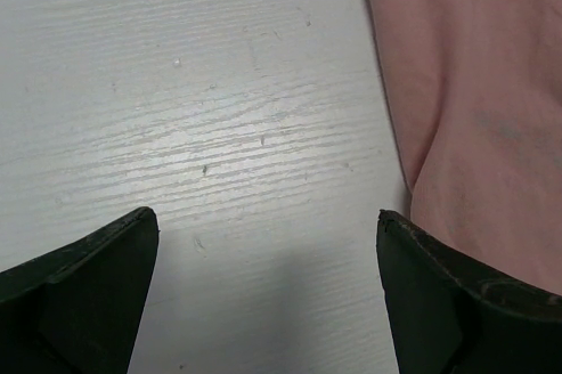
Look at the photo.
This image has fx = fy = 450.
TCP to the pink t-shirt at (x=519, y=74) along tool axis (centimetres) = 11
required lateral move for the pink t-shirt = right
